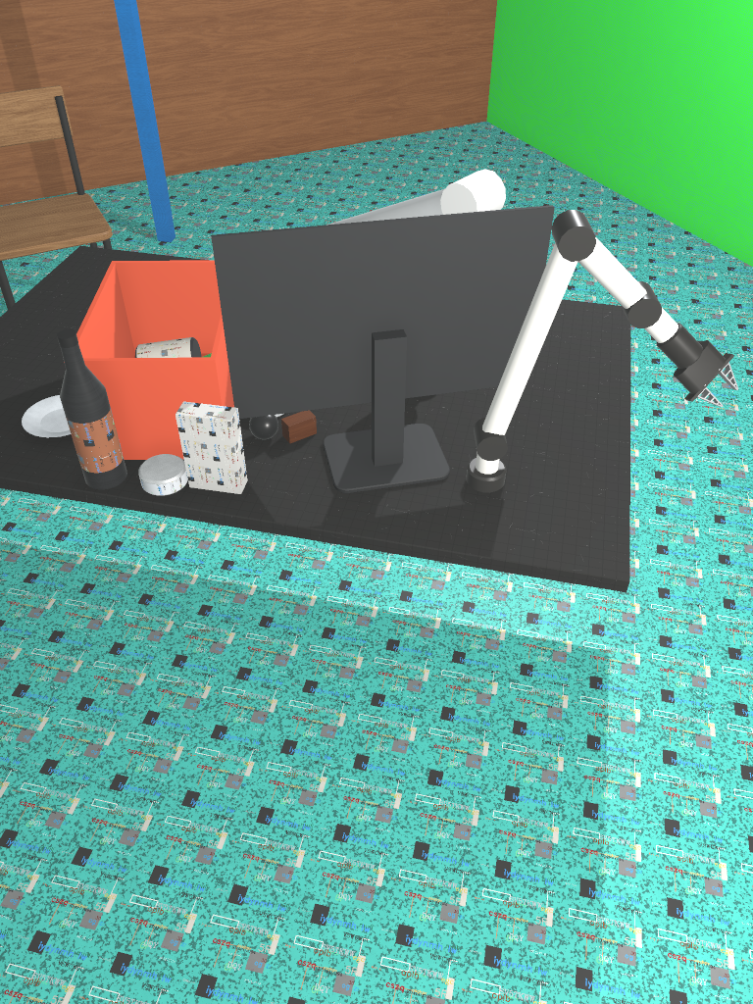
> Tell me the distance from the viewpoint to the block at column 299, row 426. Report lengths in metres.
1.60 m
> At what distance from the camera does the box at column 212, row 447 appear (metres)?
1.44 m
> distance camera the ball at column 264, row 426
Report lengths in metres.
1.59 m
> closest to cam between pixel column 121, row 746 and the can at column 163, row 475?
The can at column 163, row 475
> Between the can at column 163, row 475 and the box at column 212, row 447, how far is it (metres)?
0.12 m
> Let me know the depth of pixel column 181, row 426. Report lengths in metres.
1.42 m
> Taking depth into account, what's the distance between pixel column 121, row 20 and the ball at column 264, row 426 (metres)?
2.67 m
